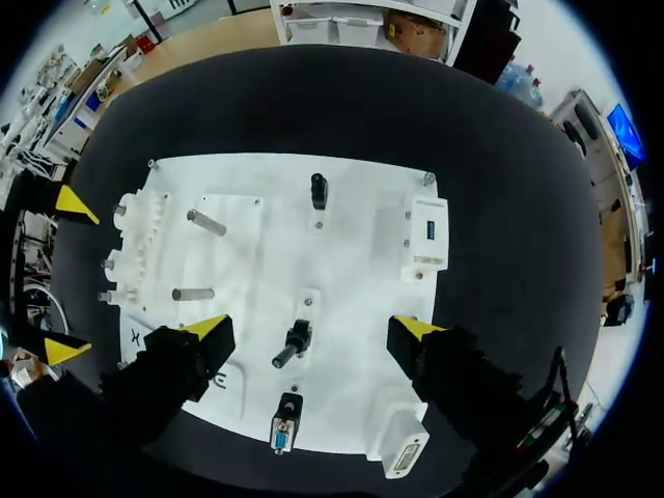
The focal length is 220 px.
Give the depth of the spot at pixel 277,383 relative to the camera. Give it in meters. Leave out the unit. 0.135
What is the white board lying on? a black tabletop
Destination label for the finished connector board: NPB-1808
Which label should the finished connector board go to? NPB-1808
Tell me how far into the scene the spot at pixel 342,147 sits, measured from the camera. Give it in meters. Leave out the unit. 0.175
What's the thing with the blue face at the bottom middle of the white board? a VGA connector
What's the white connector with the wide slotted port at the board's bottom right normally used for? It's normally used to connect a video cable to a display.
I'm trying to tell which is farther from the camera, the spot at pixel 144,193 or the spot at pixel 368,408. spot at pixel 144,193
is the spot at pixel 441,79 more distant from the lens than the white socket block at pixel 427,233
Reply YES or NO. YES.
